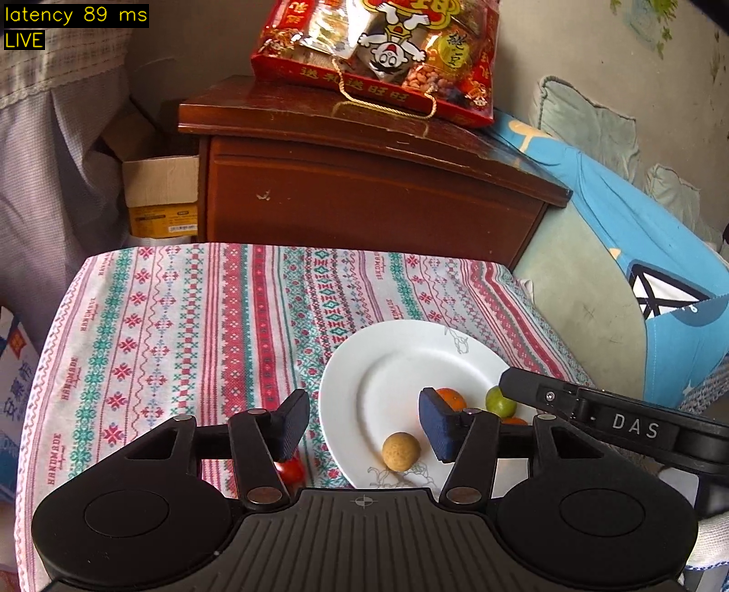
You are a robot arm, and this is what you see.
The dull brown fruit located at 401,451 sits 21.9 centimetres from the camera.
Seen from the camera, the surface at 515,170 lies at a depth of 35.4 centimetres.
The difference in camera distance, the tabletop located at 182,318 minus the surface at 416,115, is -17.9 centimetres.
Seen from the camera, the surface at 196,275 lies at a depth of 31.1 centimetres.
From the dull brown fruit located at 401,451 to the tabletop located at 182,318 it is 21.8 centimetres.
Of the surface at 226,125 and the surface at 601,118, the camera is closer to the surface at 226,125.
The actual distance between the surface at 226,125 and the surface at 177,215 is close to 24.5 centimetres.
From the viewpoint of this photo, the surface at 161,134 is 54.6 centimetres away.
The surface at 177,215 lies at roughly 44.4 centimetres from the camera.
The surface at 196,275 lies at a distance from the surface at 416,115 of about 39.2 centimetres.
